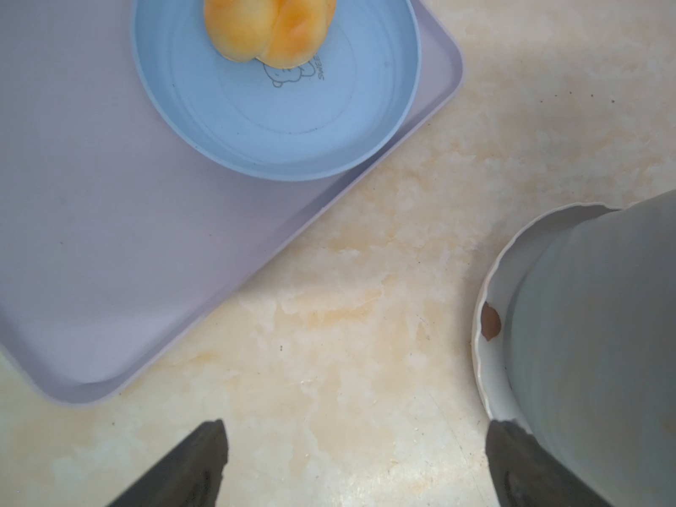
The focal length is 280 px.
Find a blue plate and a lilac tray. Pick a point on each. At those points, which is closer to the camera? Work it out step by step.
Blue plate: pixel (285, 125), depth ≈ 21.4 cm
Lilac tray: pixel (97, 235), depth ≈ 19.1 cm
Depths: 19.1 < 21.4
Closer: lilac tray
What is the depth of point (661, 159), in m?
0.267
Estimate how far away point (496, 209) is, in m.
0.237
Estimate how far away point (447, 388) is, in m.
0.217
